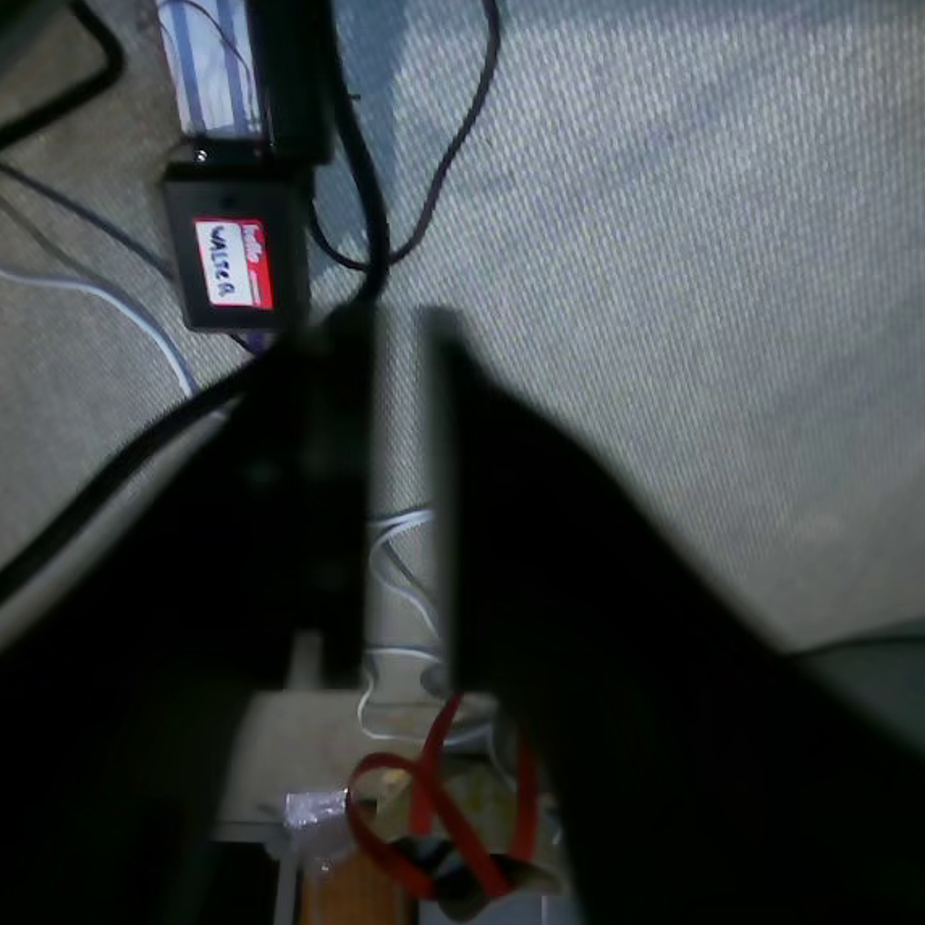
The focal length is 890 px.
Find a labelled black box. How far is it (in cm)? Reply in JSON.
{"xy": [232, 266], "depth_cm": 68.3}
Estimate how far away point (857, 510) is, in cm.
108.1
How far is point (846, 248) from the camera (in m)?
0.835
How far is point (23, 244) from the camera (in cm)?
78.9
